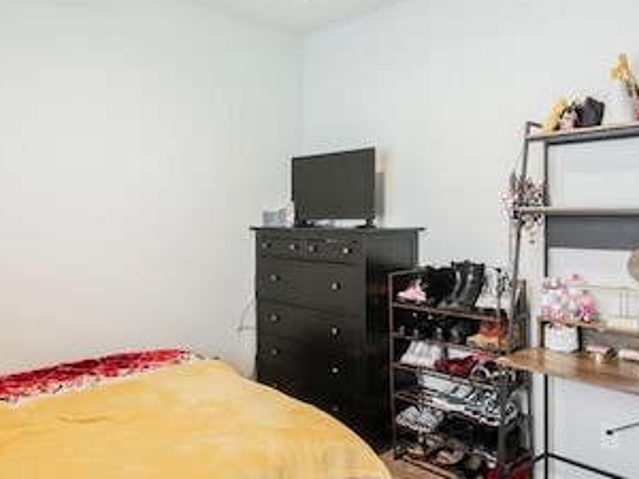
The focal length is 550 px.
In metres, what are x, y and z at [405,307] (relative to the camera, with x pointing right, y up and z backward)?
(0.48, -0.38, -3.20)

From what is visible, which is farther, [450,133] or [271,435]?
[450,133]

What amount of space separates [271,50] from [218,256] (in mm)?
1577

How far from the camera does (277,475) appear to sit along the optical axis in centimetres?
190

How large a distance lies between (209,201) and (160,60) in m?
0.96

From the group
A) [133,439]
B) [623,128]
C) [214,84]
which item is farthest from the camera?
[214,84]

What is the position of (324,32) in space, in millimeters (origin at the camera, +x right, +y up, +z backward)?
(27, 1545, -4073)

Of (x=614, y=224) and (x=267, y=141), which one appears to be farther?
(x=267, y=141)

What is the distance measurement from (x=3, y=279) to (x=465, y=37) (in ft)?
9.47

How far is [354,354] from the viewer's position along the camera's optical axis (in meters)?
3.24

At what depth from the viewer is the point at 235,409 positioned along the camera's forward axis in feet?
7.53

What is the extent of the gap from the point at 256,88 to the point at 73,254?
174cm

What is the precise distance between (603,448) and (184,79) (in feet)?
10.3

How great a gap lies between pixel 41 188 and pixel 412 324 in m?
2.22

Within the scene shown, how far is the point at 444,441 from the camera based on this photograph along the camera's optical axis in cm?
308

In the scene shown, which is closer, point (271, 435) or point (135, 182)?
point (271, 435)

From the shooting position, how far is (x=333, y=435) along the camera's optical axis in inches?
84.8

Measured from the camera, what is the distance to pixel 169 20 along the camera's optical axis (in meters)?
3.44

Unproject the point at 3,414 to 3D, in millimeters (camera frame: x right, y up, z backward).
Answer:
(-1265, -692, -2173)

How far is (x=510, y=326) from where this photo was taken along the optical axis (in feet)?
8.68

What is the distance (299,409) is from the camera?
7.66ft

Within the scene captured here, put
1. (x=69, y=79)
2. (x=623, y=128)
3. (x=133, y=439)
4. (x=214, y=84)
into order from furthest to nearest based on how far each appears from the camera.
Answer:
1. (x=214, y=84)
2. (x=69, y=79)
3. (x=623, y=128)
4. (x=133, y=439)

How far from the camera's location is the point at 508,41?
3.03 meters
